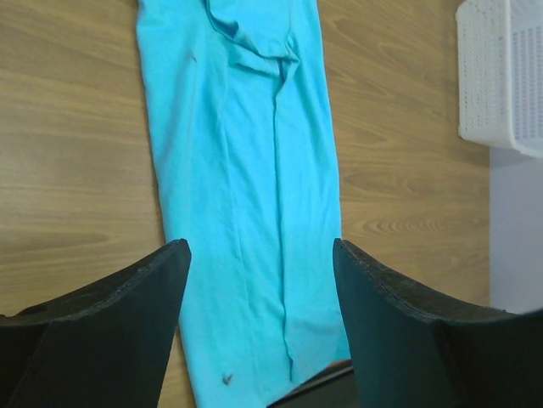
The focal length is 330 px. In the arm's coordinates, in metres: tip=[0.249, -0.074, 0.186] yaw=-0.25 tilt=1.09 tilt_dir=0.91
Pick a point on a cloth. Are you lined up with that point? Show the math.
Cloth: at (246, 161)
Going straight down, the gripper lands at: (145, 238)
Gap right in the image: about 0.103 m
Gap up in the image: about 0.080 m
Image right, in the arm's axes = (cos(yaw), sin(yaw)) = (cos(-0.25), sin(-0.25)) = (0.969, -0.247)
Image up, in the arm's axes = (-sin(yaw), cos(yaw)) = (0.247, 0.969)
Move = gap right * image right + gap up * image up = 0.103 * (0.969, -0.247) + 0.080 * (0.247, 0.969) = (0.120, 0.052) m
Target = tip + move = (0.249, -0.074) + (0.120, 0.052) = (0.369, -0.022) m
Length of the move = sqrt(0.120^2 + 0.052^2) = 0.131 m
Lined up (within 0.02 m)? 0.131 >= 0.02, so no
